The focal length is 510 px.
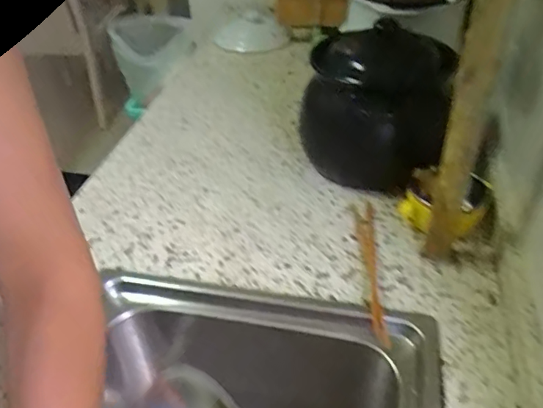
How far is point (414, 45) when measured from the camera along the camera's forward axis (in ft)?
2.323

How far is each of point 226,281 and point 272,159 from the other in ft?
0.855

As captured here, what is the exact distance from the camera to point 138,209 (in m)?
0.721

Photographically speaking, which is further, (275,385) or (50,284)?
(275,385)

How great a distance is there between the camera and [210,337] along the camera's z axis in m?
0.722

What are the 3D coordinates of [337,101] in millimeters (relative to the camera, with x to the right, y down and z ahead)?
(93, -146, 721)

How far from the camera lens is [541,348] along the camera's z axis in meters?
0.467

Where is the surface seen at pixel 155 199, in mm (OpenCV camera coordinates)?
(-167, -6, 733)

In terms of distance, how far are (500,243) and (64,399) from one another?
1.673 ft

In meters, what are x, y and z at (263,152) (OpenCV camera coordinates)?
(-0.014, -0.083, 0.819)

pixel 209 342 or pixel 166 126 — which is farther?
pixel 166 126

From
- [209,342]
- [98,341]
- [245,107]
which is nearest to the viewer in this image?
[98,341]

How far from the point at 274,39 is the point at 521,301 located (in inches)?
32.26

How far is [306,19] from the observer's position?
1.108 meters

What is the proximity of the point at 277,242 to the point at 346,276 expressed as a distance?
10.4 centimetres

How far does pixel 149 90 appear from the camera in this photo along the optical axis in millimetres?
1080

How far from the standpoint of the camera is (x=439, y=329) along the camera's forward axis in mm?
541

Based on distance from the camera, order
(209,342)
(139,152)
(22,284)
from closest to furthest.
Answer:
(22,284) → (209,342) → (139,152)

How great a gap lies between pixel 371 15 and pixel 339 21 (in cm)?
25.1

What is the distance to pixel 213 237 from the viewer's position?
0.668 metres

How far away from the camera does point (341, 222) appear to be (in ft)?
2.224

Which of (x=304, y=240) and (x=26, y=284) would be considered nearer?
(x=26, y=284)

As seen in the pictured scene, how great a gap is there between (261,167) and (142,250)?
0.228 m
